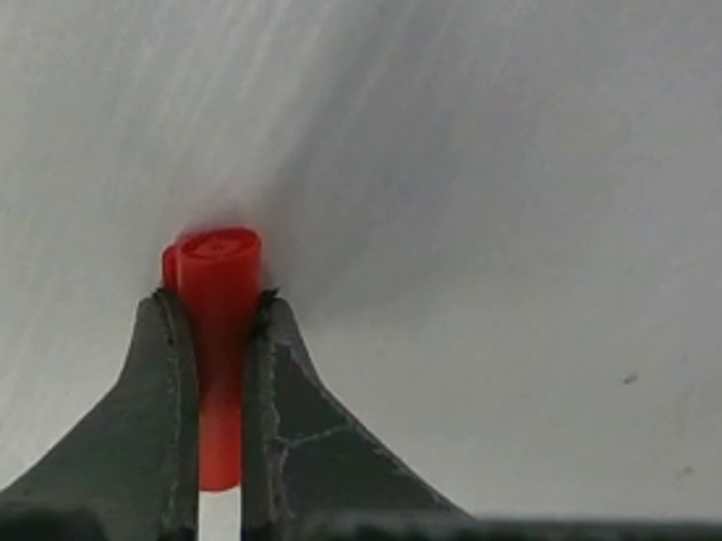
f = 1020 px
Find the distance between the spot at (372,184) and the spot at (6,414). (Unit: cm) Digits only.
7
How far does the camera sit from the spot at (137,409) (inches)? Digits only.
4
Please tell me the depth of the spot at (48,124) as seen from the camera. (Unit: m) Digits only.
0.13
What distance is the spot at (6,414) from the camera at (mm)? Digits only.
158
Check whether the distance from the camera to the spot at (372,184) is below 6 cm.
No
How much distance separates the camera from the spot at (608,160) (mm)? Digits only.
140
